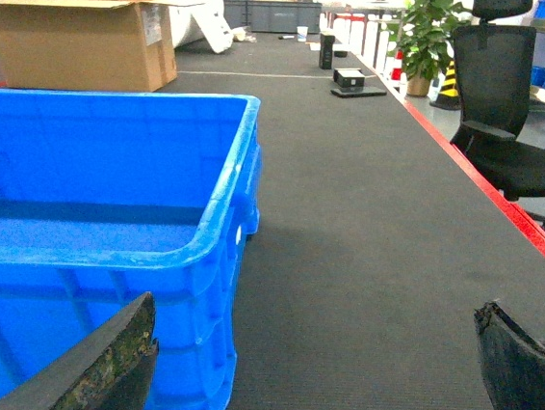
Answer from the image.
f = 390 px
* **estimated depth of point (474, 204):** 62 centimeters
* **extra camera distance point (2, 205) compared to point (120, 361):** 47 centimeters
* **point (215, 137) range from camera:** 49 centimeters
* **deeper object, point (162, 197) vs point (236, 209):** point (162, 197)
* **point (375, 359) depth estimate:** 35 centimeters
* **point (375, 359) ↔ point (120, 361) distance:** 31 centimeters
